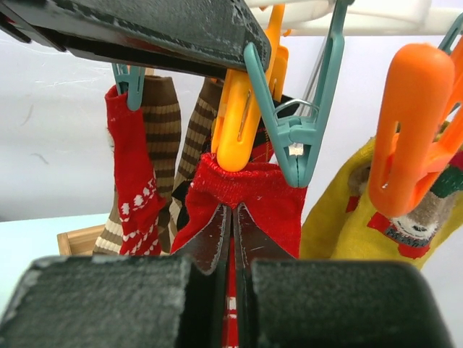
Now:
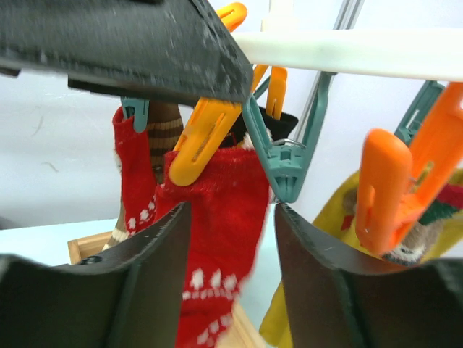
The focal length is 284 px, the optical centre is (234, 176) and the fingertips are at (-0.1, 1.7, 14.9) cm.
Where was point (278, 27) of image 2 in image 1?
out of view
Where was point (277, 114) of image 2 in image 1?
[277, 97]
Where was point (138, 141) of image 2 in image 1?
[132, 120]
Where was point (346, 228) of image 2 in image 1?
[351, 210]
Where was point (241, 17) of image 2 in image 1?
out of view
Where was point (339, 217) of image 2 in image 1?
[345, 197]
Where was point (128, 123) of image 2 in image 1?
[121, 99]
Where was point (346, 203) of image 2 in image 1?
[352, 182]
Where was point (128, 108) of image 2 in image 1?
[122, 84]
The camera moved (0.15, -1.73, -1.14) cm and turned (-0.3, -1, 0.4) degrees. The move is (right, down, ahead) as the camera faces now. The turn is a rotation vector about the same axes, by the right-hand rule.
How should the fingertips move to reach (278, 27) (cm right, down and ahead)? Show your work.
Same point in image 1: out of view, so can't triangulate
Estimated depth ≈ 19.1 cm
Right of the camera = (x − centre x) × depth / focal length = (278 − 234) × 19.1 / 284 = 3.0 cm
Down from the camera = (y − centre y) × depth / focal length = (27 − 176) × 19.1 / 284 = -10.0 cm
Offset = (right, down, depth) − fingertips = (3.0, -10.0, 19.1) − (-0.1, 1.7, 14.9) = (3.1, -11.7, 4.2) cm
Between the fingers? no
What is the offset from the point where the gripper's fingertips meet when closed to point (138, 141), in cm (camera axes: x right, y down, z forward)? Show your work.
Same point in image 1: (132, 120)
Lens distortion: small
With the camera's turn undone = (132, 120) rotated by (0.3, 1, -0.4) degrees = (137, 119)
Shift in y = 119 − 141 = -22 px
Pixels from centre = 119 − 176 = -57 px
Depth = (focal length × move down − pixels from centre × move ahead) / shift = (284 × (-1.73) − (-57) × (-1.14)) / (-22) = (-491.32 − 64.98) / (-22) = -556.3 / (-22) = 25.3 cm
Right of the camera = (x − centre x) × depth / focal length = (138 − 234) × 25.3 / 284 = -8.6 cm
Down from the camera = (y − centre y) × depth / focal length = (141 − 176) × 25.3 / 284 = -3.1 cm
Offset = (right, down, depth) − fingertips = (-8.6, -3.1, 25.3) − (-0.1, 1.7, 14.9) = (-8.5, -4.8, 10.4) cm
Between the fingers? no
